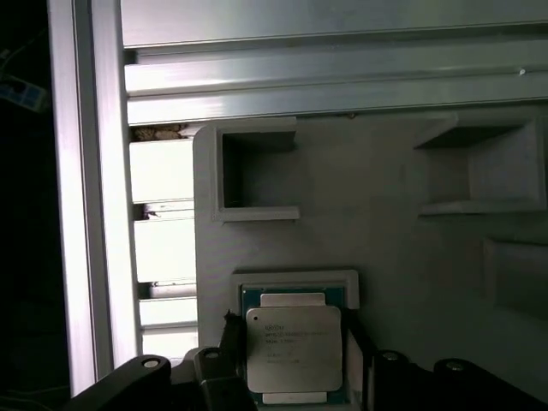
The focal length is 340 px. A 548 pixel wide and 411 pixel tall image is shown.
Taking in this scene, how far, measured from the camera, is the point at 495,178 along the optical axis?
0.15 metres

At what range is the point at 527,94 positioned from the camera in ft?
0.57

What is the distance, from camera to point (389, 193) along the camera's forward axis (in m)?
0.17

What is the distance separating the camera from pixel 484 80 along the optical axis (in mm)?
174

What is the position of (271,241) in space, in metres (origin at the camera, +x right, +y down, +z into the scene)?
(-0.001, 0.014, 0.165)

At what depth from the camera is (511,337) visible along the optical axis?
0.17 m

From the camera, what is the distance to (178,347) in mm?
171

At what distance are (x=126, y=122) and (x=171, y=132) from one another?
0.02 m

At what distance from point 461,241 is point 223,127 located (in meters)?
0.13

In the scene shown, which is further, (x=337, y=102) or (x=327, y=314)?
(x=337, y=102)

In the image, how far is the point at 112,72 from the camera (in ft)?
0.57

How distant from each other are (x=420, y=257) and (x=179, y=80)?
0.15 metres

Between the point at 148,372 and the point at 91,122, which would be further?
the point at 91,122

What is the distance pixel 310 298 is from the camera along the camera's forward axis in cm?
15.5

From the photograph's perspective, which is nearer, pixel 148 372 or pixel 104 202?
pixel 148 372

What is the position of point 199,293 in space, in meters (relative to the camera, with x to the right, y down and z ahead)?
(-0.035, 0.040, 0.166)

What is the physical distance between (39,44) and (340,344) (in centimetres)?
122.0
